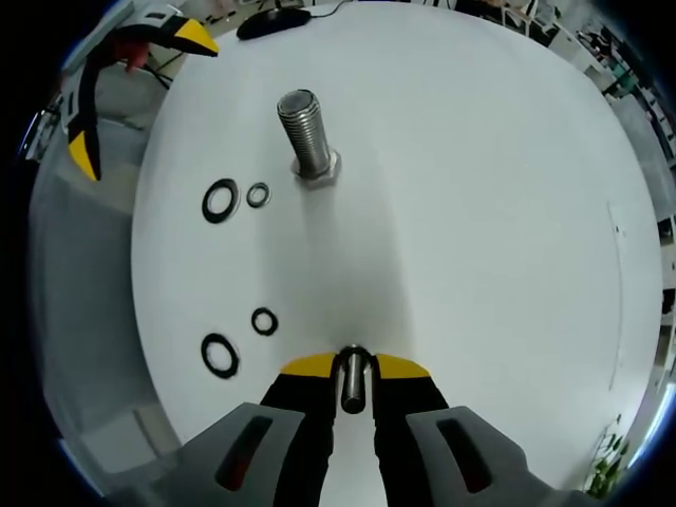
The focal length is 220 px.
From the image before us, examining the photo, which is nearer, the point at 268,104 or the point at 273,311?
the point at 273,311

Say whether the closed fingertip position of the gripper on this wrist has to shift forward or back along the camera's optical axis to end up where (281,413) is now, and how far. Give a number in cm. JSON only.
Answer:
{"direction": "back", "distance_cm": 6.9}

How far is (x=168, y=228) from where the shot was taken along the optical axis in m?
0.149

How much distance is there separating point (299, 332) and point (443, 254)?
104 mm

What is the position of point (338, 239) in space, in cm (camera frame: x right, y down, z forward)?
(-0.4, -1.2, 13.9)

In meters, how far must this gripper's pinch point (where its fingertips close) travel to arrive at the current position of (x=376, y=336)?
0.021

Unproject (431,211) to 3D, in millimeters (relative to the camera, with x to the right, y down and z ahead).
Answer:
(57, -31, 138)

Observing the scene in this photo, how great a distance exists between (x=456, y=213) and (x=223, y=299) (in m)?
0.171

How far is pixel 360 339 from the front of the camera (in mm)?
130

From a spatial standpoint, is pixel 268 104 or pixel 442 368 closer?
pixel 442 368

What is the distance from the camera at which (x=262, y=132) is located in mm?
153

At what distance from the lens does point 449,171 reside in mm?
142

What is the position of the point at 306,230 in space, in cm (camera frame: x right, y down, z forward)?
(-2.5, -1.8, 14.1)

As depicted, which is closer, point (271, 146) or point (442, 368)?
point (442, 368)

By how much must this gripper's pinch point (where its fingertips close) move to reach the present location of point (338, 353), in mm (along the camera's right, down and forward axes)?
(-8, -3, 4)

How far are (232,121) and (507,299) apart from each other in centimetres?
26.9

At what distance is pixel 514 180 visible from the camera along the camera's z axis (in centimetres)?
13.9

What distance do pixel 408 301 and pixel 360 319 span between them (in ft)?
0.102

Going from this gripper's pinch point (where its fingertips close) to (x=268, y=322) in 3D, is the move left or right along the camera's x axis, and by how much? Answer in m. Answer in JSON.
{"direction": "left", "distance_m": 0.054}

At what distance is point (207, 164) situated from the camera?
0.153 m

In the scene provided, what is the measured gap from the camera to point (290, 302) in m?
0.136

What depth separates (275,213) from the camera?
0.470ft

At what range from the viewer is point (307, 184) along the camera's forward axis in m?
0.144

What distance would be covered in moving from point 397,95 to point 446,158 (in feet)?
0.242

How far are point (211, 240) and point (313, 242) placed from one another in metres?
0.079
